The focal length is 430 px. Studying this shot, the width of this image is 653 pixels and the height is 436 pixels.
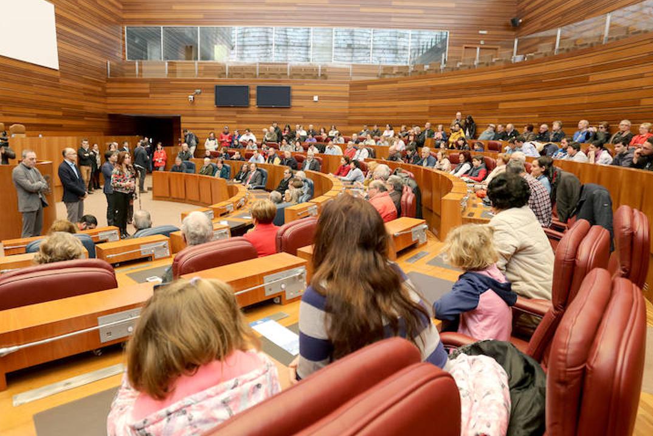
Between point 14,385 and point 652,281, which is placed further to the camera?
point 652,281

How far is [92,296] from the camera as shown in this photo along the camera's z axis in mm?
1573

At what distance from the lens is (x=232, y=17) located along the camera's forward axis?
15.9 meters

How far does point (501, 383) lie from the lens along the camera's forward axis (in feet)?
3.88

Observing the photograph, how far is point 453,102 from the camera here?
13.0 meters

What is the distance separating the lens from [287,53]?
16.4 m

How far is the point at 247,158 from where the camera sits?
42.4 feet

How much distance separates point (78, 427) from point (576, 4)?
15.3 m

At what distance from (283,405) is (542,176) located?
458cm

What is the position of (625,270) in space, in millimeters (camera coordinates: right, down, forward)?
(1409, 245, 2124)

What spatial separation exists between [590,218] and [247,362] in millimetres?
3828

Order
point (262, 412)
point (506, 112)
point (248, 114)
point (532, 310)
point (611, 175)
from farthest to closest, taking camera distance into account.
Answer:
1. point (248, 114)
2. point (506, 112)
3. point (611, 175)
4. point (532, 310)
5. point (262, 412)

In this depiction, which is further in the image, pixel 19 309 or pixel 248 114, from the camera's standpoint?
pixel 248 114

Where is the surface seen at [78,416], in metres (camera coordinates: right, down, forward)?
(-0.70, 0.56, 1.19)

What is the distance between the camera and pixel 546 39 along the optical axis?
10.5 metres

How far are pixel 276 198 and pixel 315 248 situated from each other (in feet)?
17.5

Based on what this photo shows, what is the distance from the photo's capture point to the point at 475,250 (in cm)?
190

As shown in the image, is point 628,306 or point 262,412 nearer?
point 262,412

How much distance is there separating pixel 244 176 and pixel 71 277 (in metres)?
9.23

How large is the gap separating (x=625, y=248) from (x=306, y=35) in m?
15.8

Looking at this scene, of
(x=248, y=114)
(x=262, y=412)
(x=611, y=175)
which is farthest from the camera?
(x=248, y=114)

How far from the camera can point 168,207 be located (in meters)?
10.4

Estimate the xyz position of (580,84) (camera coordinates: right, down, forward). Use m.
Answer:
(5.36, -2.83, 9.44)
